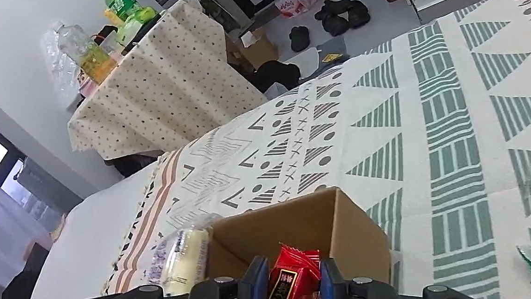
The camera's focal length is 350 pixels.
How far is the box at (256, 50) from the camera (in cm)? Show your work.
Real size ≈ 17.9 cm
Edges: (246, 58), (270, 41)
Size in the image = √((270 − 246)² + (58 − 41)²) = 29 px
Distance from the camera = focal length × real size / size in the image = 350 × 17.9 / 29 = 216.0 cm
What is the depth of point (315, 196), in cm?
25.4
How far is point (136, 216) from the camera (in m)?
0.732
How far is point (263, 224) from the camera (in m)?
0.295
